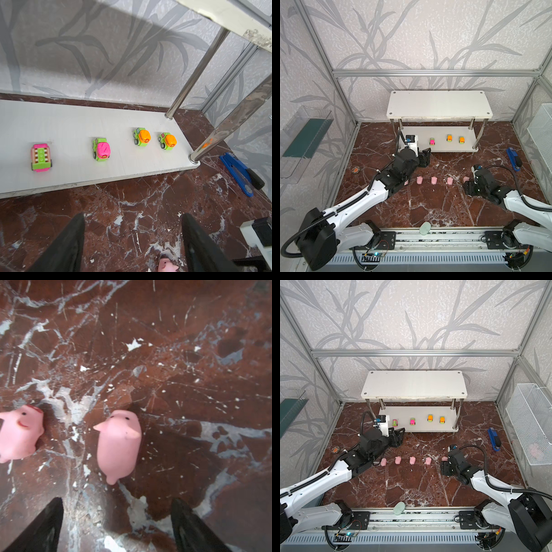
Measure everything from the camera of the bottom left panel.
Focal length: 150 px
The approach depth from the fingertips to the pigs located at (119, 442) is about 0.023 meters.
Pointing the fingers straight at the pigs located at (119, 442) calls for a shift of 0.004 meters right and 0.027 meters up.
